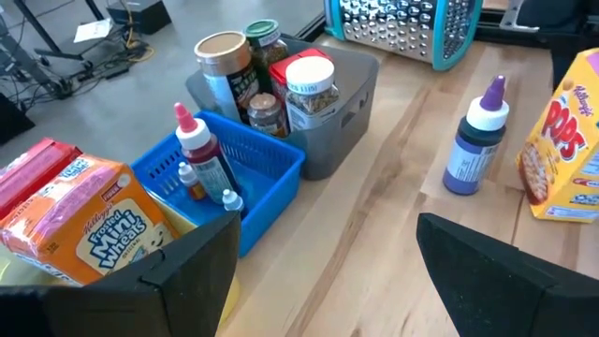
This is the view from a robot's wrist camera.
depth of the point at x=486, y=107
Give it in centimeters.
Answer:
22.6
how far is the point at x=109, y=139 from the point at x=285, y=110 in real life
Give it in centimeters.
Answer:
191.3
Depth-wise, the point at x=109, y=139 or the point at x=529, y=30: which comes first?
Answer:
point at x=529, y=30
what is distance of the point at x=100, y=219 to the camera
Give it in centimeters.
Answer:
20.4
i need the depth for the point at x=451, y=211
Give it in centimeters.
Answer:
28.7
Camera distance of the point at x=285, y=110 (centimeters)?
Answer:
34.6
